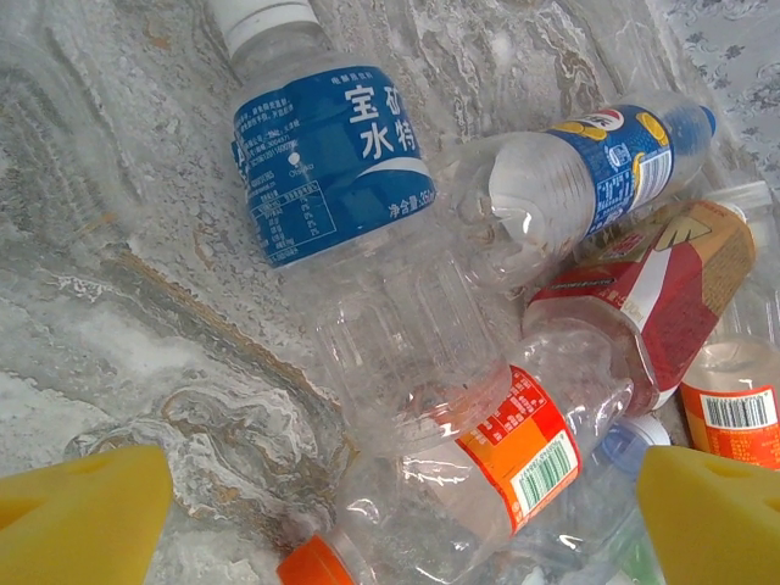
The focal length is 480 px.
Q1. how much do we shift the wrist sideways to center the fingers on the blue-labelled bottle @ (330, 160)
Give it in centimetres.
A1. 2.0 centimetres to the left, approximately.

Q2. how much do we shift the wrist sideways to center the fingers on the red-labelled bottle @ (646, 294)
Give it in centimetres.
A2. 10.8 centimetres to the right, approximately.

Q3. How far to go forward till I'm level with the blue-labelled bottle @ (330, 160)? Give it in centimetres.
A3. Approx. 6.8 centimetres.

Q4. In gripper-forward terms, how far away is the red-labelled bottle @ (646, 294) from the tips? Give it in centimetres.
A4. Around 12.2 centimetres to go.

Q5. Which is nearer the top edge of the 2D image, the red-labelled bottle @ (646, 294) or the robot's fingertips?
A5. The red-labelled bottle @ (646, 294) is nearer the top of the 2D image than the robot's fingertips.

